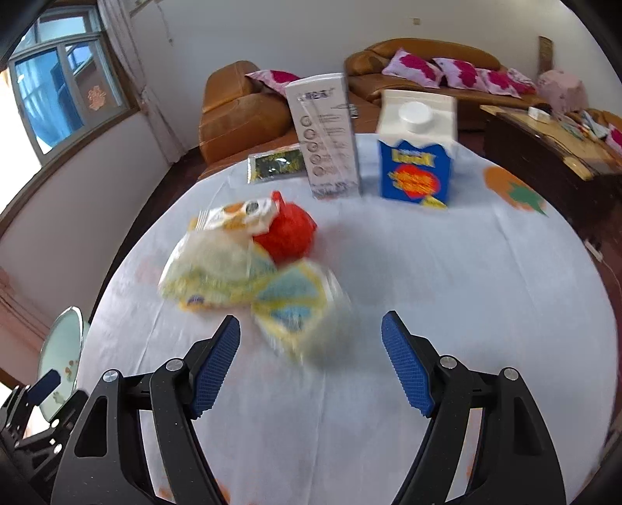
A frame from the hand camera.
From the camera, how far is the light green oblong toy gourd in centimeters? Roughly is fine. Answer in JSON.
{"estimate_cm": null}
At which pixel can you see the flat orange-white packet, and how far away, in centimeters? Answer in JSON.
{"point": [237, 214], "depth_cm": 18}
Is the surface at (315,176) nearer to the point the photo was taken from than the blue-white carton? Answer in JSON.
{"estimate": false}
